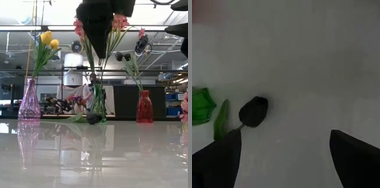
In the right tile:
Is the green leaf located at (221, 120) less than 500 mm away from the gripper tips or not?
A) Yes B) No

A

